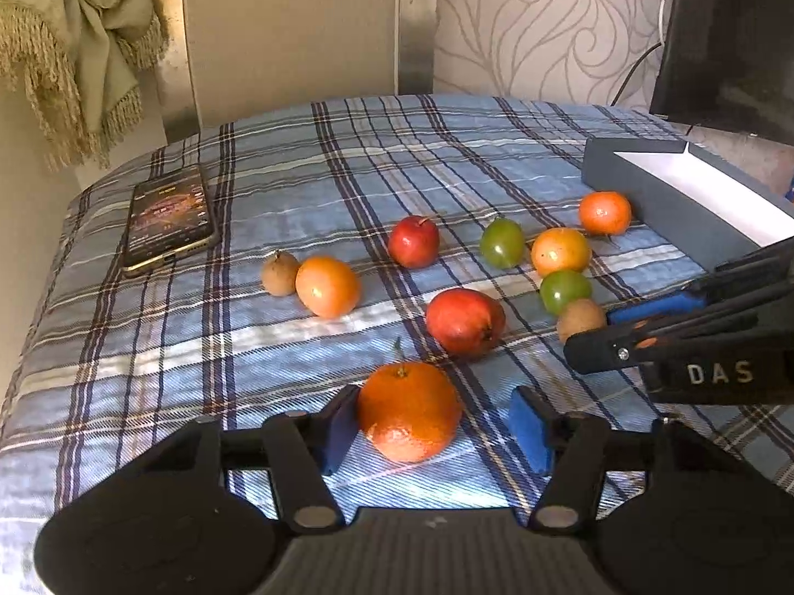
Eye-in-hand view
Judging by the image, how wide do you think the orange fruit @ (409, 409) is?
About 4 cm, judging by the image.
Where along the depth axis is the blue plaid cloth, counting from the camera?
I'd estimate 17 cm.
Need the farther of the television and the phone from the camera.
My answer is the television.
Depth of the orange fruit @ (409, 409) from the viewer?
It's 13 cm away.
